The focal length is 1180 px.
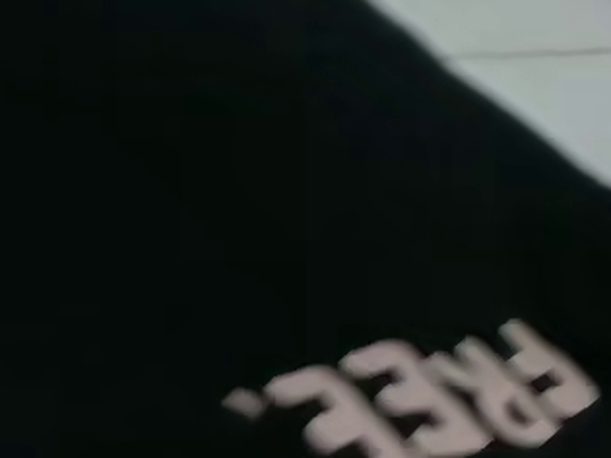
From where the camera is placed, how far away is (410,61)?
70.1 cm

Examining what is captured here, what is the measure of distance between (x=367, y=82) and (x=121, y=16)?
14.2 cm

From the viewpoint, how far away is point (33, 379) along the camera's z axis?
1.143ft

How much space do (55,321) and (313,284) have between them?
117 mm

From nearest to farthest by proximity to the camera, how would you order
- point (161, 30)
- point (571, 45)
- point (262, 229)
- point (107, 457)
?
point (107, 457)
point (262, 229)
point (161, 30)
point (571, 45)

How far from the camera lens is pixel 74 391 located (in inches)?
13.81

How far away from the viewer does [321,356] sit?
16.54 inches

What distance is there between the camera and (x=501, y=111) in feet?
2.274

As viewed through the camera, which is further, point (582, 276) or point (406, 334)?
point (582, 276)

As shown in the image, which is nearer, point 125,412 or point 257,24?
point 125,412

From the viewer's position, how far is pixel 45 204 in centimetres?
42.6

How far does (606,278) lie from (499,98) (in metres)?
0.206

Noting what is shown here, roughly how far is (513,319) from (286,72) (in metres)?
0.192

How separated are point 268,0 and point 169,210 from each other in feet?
0.862

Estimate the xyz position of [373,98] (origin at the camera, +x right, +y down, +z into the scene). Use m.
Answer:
(0.036, -0.070, 0.634)

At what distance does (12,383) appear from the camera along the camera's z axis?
34.3 centimetres

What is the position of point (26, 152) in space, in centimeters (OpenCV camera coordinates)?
(-10.6, -2.9, 45.0)

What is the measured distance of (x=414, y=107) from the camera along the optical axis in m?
0.644

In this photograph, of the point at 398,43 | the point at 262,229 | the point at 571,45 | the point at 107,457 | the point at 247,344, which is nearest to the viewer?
the point at 107,457

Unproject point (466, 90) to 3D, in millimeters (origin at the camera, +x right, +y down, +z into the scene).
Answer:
(95, -82, 700)

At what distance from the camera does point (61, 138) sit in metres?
0.468

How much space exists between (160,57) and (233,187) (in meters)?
0.105

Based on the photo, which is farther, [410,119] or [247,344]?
[410,119]
